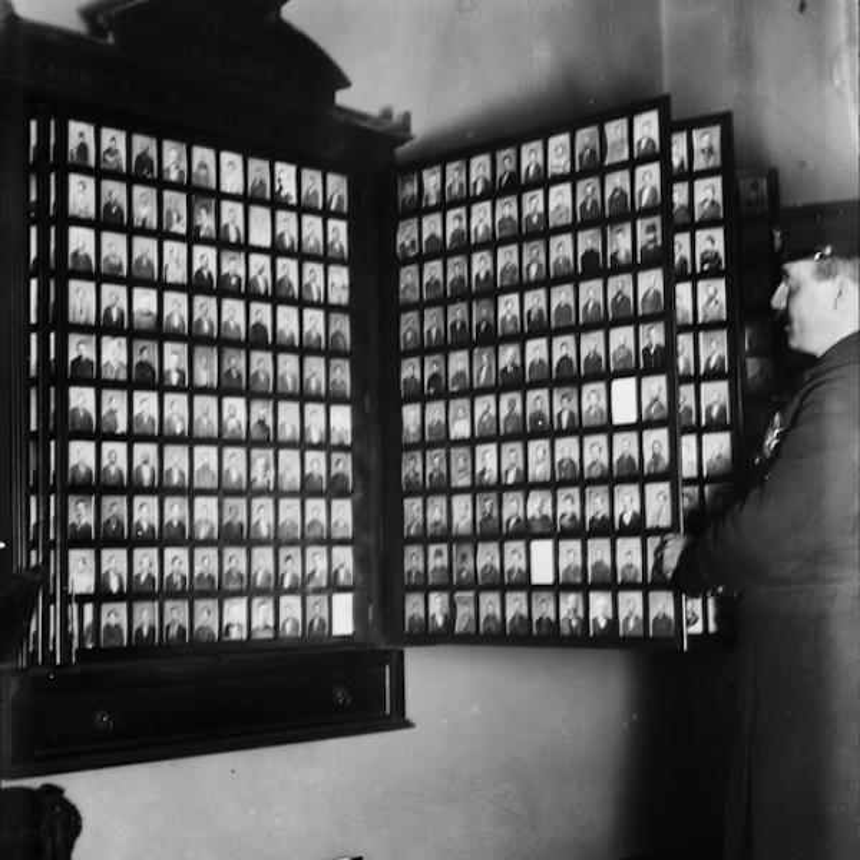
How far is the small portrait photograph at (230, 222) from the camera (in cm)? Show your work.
Opposite edges: (232, 201), (232, 243)
True span ≈ 7.3 cm
Span in pixels = 243 - 201 = 42 px
Focal length ≈ 1200 px
Distance = focal length × true span / span in pixels = 1200 × 7.3 / 42 = 208.6 cm
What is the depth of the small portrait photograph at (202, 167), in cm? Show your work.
Opposite edges: (204, 147), (203, 187)
True span ≈ 6.9 cm
Span in pixels = √((204 - 203)² + (187 - 147)²) = 40 px
Distance = focal length × true span / span in pixels = 1200 × 6.9 / 40 = 207.0 cm
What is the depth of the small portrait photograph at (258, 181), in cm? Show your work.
Opposite edges: (258, 159), (258, 198)
True span ≈ 7.1 cm
Span in pixels = 198 - 159 = 39 px
Distance = focal length × true span / span in pixels = 1200 × 7.1 / 39 = 218.5 cm
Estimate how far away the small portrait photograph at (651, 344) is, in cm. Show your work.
Opposite edges: (652, 323), (653, 372)
True span ≈ 8.7 cm
Span in pixels = √((653 - 652)² + (372 - 323)²) = 49 px
Distance = focal length × true span / span in pixels = 1200 × 8.7 / 49 = 213.1 cm
